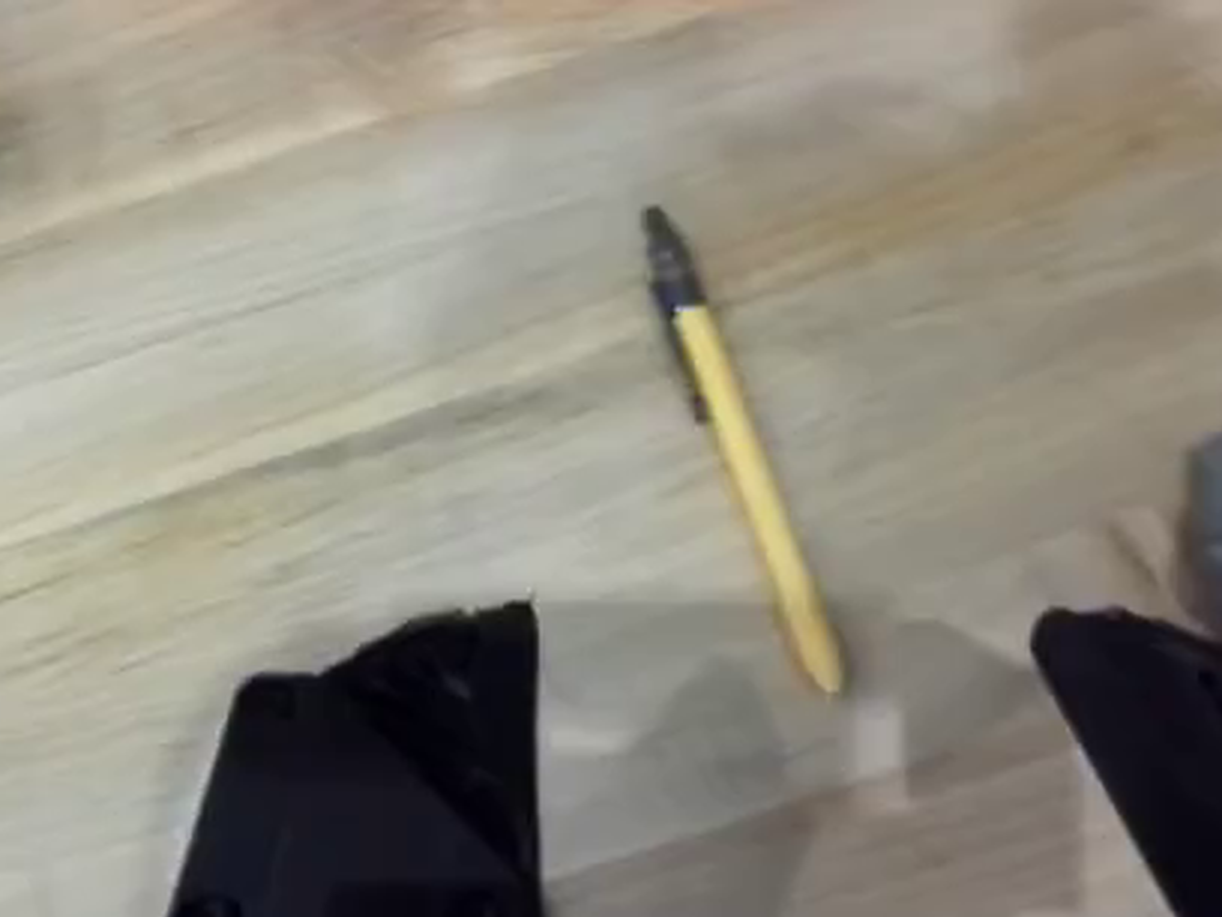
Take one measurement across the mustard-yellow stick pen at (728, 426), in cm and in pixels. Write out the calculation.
Real size ≈ 14.8 cm
Edges: (646, 210), (830, 694)
Size in the image = sqrt((830 - 646)^2 + (694 - 210)^2) = 518 px
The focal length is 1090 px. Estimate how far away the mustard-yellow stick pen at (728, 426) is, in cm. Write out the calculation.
Distance = focal length * real size / size in the image = 1090 * 14.8 / 518 = 31.1 cm
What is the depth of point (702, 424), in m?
0.314
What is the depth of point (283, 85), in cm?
33.9
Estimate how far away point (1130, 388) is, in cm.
30.9
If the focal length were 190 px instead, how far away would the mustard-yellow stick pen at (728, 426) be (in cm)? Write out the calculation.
Distance = focal length * real size / size in the image = 190 * 14.8 / 518 = 5.4 cm
